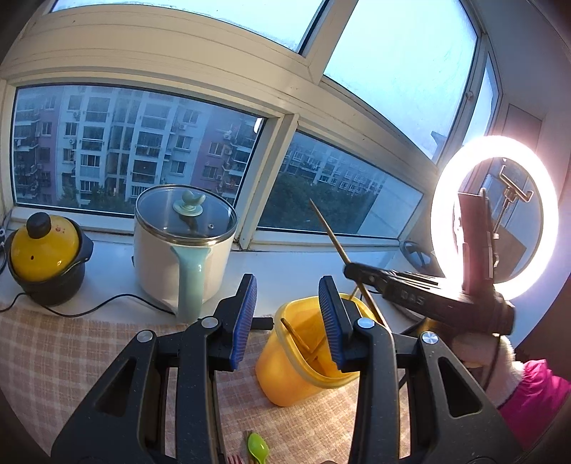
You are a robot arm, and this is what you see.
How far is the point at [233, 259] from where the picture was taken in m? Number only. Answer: 0.497
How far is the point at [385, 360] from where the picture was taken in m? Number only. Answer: 0.055
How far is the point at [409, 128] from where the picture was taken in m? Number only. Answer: 0.666
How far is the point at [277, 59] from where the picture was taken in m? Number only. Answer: 0.317
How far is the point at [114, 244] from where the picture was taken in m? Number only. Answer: 0.356
